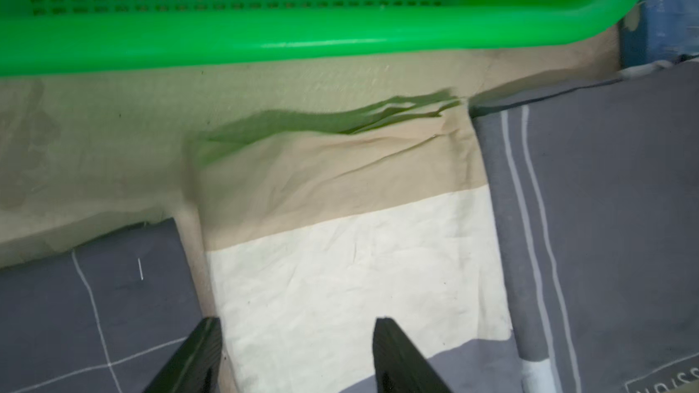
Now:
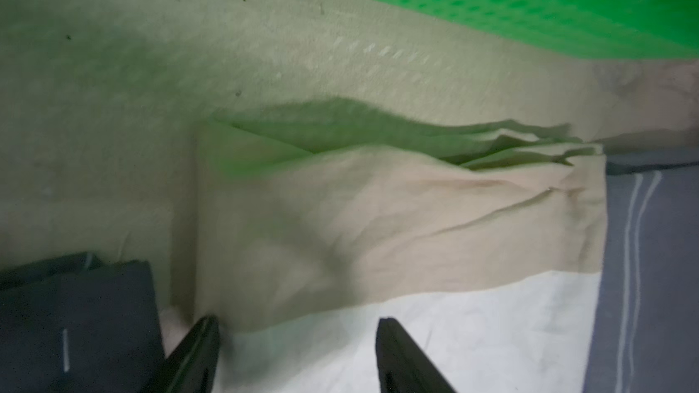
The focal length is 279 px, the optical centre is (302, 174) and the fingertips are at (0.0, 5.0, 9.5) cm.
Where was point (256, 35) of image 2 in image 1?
[212, 89]
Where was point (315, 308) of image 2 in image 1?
[268, 232]
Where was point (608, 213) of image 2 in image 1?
[480, 143]
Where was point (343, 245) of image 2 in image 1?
[277, 192]
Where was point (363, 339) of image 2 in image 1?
[304, 250]
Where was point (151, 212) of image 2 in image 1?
[172, 195]
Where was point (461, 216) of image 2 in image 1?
[353, 164]
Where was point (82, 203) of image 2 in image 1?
[138, 196]
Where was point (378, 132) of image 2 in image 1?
[297, 124]
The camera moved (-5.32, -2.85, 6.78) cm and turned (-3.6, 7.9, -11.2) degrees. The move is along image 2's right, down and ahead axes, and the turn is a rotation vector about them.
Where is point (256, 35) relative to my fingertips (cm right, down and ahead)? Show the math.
Match in image 1: (212, 89)
Lens distortion: small
Corrected for the turn = (212, 89) rotated by (3.6, -7.9, 11.2) degrees = (187, 43)
Disparity in x = 187 - 256 = -69 px
Pixels from centre = 187 - 302 = -115 px
Depth = (focal length · move right - pixels from centre · move ahead) / disparity = (279 · (-5.32) - (-115) · 6.78) / (-69) = (-1484.28 - (-779.7)) / (-69) = -704.58 / (-69) = 10.2 cm
Right of the camera ≈ -1.7 cm
Down from the camera ≈ -4.7 cm
From the fingertips = (right, down, depth) - fingertips = (-1.7, -4.7, 10.2) - (0.0, 5.0, 9.5) = (-1.7, -9.7, 0.7) cm
Between the fingers? no
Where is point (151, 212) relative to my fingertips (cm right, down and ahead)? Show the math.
Match in image 1: (172, 195)
Lens distortion: small
Corrected for the turn = (172, 195) rotated by (3.6, -7.9, 11.2) degrees = (122, 147)
Disparity in y = 147 - 212 = -65 px
Pixels from centre = 147 - 174 = -27 px
Depth = (focal length · move down - pixels from centre · move ahead) / disparity = (279 · (-2.85) - (-27) · 6.78) / (-65) = (-795.15 - (-183.06)) / (-65) = -612.09 / (-65) = 9.4 cm
Right of the camera = (x - centre x) · depth / focal length = (151 - 302) · 9.4 / 279 = -5.1 cm
Down from the camera = (y - centre y) · depth / focal length = (212 - 174) · 9.4 / 279 = 1.3 cm
From the fingertips = (right, down, depth) - fingertips = (-5.1, 1.3, 9.4) - (0.0, 5.0, 9.5) = (-5.1, -3.7, -0.1) cm
Between the fingers? no
